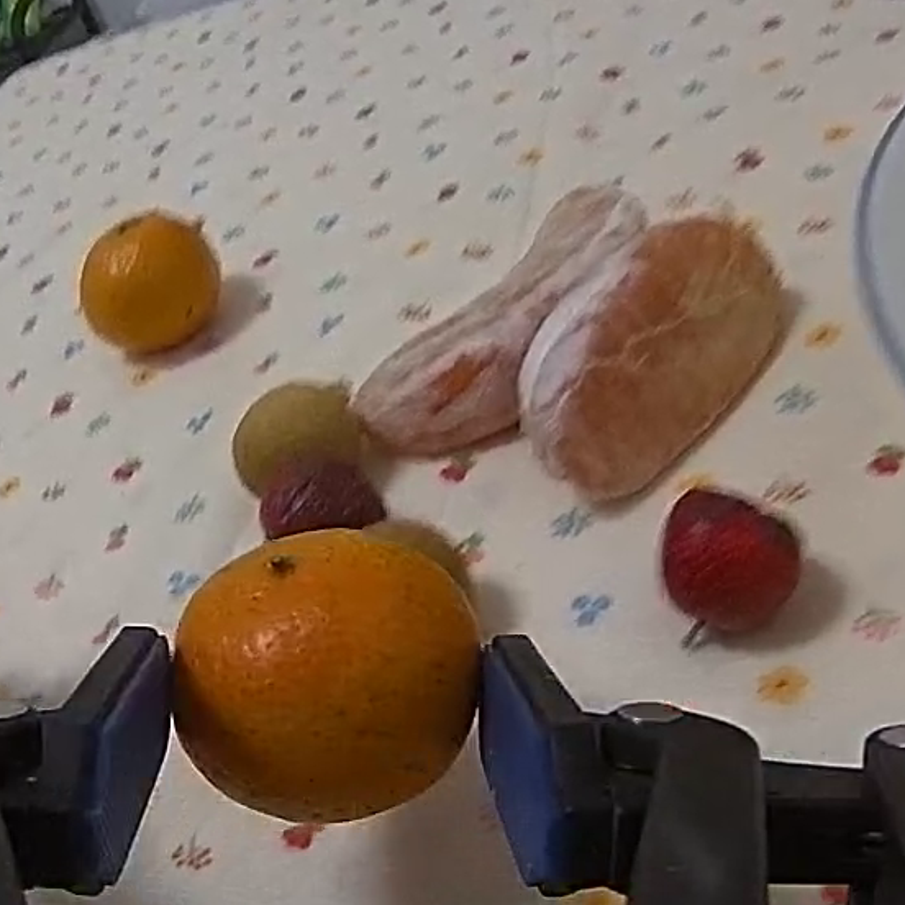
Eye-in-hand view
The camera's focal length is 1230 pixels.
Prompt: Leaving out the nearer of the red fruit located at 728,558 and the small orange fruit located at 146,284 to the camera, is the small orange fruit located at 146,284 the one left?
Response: yes

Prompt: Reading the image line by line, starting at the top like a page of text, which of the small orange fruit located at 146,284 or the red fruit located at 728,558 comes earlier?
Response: the small orange fruit

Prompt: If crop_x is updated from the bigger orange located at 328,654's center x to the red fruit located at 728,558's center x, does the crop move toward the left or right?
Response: right

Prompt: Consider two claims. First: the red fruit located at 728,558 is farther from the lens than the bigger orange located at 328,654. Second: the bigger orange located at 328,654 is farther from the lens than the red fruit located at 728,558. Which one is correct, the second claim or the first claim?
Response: the first claim

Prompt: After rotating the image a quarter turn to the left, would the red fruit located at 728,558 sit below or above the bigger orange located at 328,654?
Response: above

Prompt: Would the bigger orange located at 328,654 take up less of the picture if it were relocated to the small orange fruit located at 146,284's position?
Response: yes

